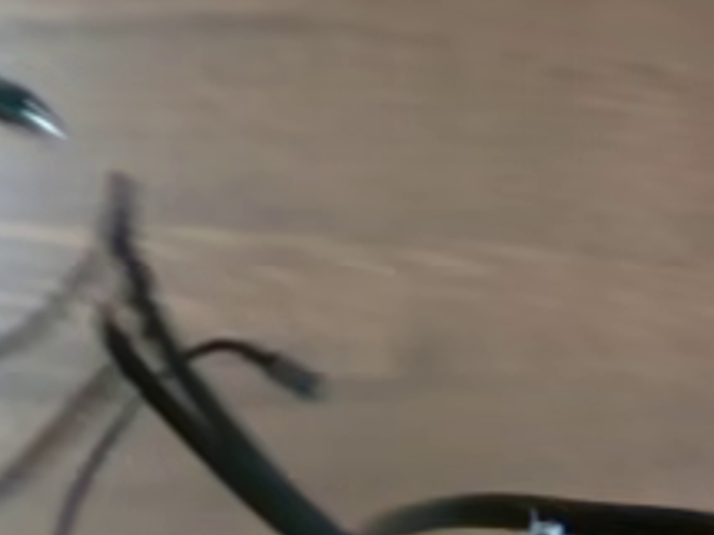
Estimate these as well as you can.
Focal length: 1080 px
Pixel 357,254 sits 23.6 in from the camera.
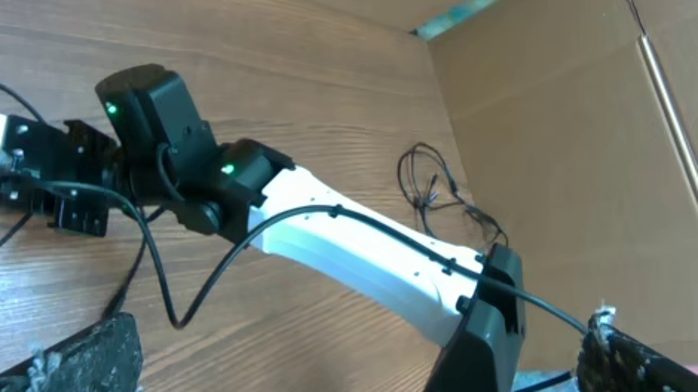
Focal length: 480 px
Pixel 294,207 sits 14.9 in from the camera.
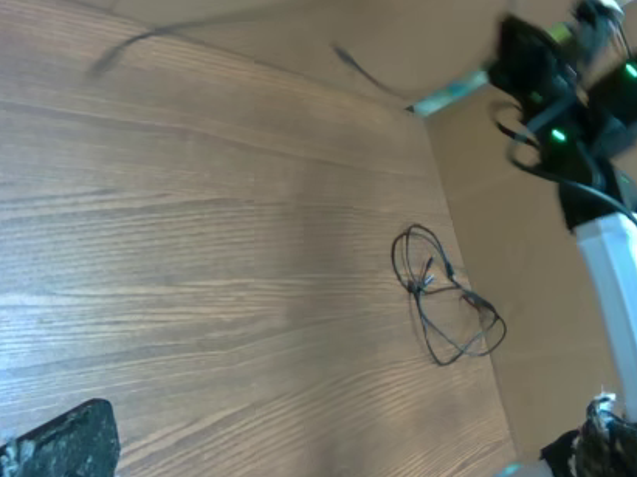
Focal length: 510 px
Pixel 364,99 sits 41.9 in from the camera.
